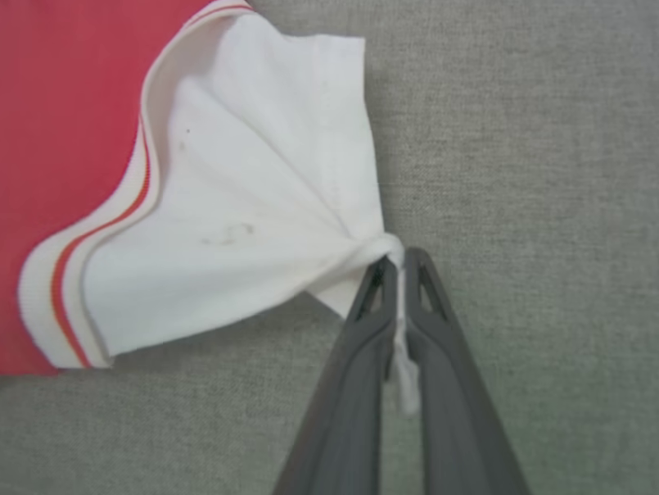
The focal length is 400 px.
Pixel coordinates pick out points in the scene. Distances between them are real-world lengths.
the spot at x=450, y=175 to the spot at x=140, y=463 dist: 5.7 inches
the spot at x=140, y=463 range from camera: 5.7 inches
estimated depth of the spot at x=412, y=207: 5.3 inches
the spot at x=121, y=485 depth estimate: 5.7 inches
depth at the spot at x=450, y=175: 5.2 inches
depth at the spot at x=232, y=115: 5.7 inches
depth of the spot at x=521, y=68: 5.2 inches
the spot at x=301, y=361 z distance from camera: 5.3 inches
